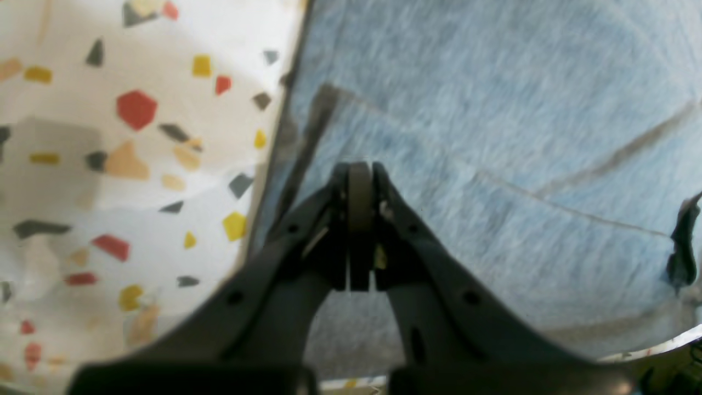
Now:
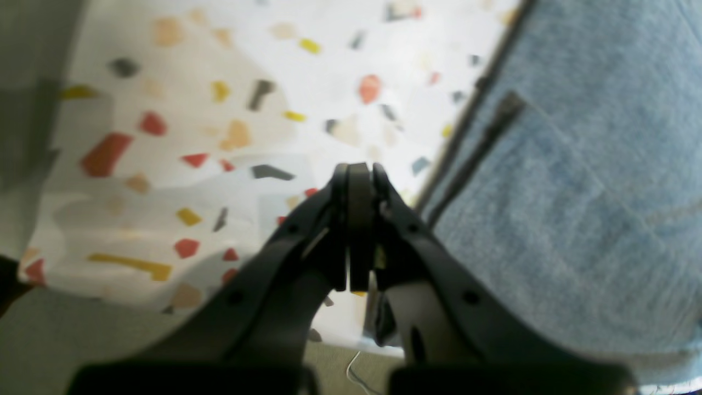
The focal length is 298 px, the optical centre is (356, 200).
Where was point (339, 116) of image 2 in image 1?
[104, 148]
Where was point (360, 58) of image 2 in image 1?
[108, 75]
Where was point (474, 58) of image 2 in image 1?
[268, 53]
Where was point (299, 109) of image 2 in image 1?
[46, 150]
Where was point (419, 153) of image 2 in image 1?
[235, 171]
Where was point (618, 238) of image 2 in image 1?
[510, 216]
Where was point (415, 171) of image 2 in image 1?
[238, 191]
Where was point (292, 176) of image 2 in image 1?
[67, 228]
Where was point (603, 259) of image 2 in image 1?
[498, 241]
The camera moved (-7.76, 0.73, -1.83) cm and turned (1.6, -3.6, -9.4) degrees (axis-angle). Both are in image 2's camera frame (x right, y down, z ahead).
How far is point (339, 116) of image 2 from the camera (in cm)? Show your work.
Same point in image 1: (104, 148)
Lens distortion: small
Corrected for the turn = (104, 148) rotated by (-1.6, 3.6, 9.4) degrees = (146, 122)
Shift in x = 146 − 339 = -193 px
Pixels from centre = 146 − 356 = -210 px
Depth = (focal length × move right − pixels from centre × move ahead) ÷ shift = (298 × (-7.76) − (-210) × (-1.83)) ÷ (-193) = (-2312.48 − 384.3) ÷ (-193) = -2696.78 ÷ (-193) = 14.0 cm
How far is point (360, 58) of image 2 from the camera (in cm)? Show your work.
Same point in image 1: (108, 75)
Lens distortion: small
Corrected for the turn = (108, 75) rotated by (-1.6, 3.6, 9.4) degrees = (162, 55)
Shift in x = 162 − 360 = -198 px
Pixels from centre = 162 − 356 = -194 px
Depth = (focal length × move right − pixels from centre × move ahead) ÷ shift = (298 × (-7.76) − (-194) × (-1.83)) ÷ (-198) = (-2312.48 − 355.02) ÷ (-198) = -2667.5 ÷ (-198) = 13.5 cm
